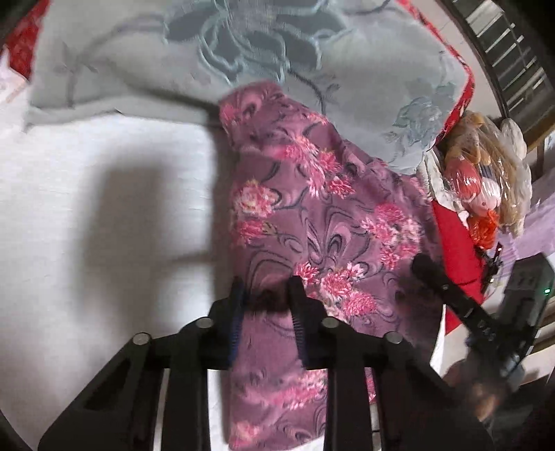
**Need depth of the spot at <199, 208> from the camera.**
198 millimeters

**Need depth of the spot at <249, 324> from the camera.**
120 millimeters

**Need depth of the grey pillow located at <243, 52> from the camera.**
173 millimeters

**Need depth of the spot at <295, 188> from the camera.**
151 millimeters

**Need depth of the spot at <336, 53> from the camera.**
181 millimeters

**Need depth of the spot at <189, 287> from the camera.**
176 millimeters

